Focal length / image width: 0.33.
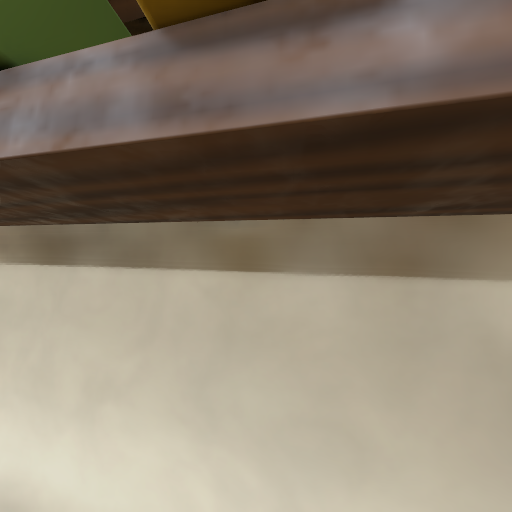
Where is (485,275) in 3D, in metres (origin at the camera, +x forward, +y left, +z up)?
(0.510, -0.609, -0.052)

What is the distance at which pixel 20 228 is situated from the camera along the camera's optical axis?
88.8 cm

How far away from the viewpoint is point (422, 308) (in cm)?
53.1

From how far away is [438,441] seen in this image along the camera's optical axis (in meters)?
0.49

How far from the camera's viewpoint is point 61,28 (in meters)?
0.22

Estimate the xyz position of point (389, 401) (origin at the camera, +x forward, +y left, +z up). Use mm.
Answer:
(525, -364, -397)

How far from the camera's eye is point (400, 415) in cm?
51.6

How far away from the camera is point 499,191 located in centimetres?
18.9

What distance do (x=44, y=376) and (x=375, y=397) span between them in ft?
3.96

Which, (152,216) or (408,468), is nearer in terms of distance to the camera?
(152,216)

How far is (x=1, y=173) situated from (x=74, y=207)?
101 millimetres

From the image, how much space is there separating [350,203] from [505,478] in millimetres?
801

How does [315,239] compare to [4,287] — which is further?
[4,287]

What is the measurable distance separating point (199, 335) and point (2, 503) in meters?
1.06

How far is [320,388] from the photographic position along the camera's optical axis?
56.3 centimetres

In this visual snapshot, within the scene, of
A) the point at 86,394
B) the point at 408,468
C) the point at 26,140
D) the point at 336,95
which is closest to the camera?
the point at 336,95

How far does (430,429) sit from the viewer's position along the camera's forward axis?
50.0 cm

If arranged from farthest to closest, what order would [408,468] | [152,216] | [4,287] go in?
[4,287] > [408,468] > [152,216]

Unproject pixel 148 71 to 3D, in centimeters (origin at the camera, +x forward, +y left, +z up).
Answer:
(14.1, 7.9, 13.5)

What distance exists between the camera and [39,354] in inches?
31.07

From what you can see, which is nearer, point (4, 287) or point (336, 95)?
point (336, 95)

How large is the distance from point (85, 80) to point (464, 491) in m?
1.02

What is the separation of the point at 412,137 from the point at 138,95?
191 millimetres
